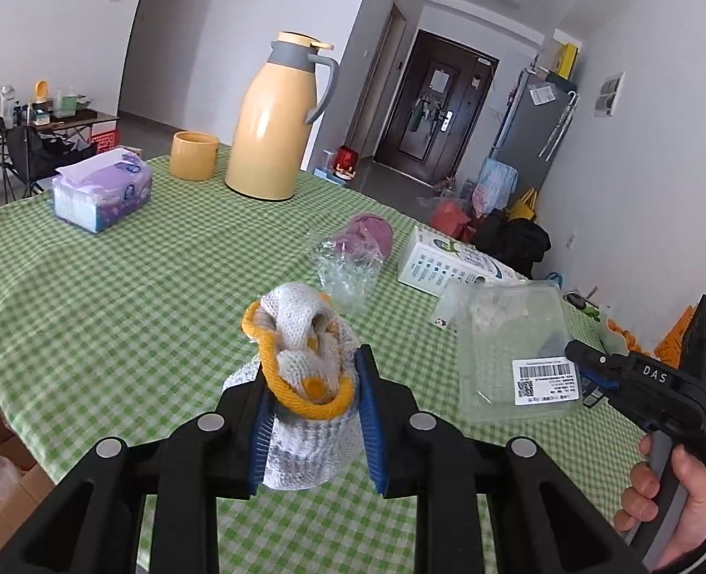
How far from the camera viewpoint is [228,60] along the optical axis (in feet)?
8.525

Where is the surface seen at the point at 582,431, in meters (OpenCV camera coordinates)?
(0.332, 0.205, 0.375)

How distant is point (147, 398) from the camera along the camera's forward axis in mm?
227

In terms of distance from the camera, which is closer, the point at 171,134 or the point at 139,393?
the point at 139,393

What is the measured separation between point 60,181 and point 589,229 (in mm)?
2191

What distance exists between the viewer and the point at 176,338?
287 millimetres

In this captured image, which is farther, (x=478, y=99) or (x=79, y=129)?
(x=478, y=99)

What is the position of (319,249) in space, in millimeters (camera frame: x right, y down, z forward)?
(-48, -53, 484)

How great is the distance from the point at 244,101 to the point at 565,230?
216.7 cm

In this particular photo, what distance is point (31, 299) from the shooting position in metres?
0.232

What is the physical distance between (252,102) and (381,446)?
1.920 ft

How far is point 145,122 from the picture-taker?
309.3cm

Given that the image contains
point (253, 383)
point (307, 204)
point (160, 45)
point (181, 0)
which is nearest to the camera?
point (253, 383)

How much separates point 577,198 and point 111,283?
247.2cm

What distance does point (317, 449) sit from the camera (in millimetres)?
106

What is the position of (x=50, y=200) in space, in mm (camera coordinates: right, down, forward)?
(-458, -129, 360)

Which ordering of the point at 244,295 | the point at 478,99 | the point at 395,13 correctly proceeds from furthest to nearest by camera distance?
the point at 478,99 > the point at 395,13 > the point at 244,295

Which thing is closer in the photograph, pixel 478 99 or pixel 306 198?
pixel 306 198

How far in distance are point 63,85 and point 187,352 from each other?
256.0 cm

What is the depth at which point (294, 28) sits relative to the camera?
231.2cm

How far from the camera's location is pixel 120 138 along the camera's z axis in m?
2.518

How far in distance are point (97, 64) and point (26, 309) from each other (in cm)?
260.3

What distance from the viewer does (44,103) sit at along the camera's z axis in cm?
116.8
